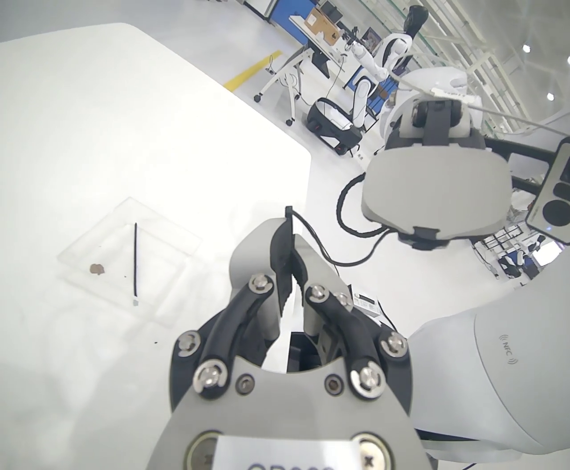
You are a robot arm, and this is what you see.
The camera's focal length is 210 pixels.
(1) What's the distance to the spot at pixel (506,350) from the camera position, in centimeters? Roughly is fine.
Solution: 25cm
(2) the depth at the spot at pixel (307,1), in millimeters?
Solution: 4542mm
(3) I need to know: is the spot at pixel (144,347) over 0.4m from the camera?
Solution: No
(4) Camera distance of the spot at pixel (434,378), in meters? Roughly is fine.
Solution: 0.32m
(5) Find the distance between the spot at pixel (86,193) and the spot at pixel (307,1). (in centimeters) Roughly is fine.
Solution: 689cm
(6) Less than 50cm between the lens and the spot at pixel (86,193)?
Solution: Yes
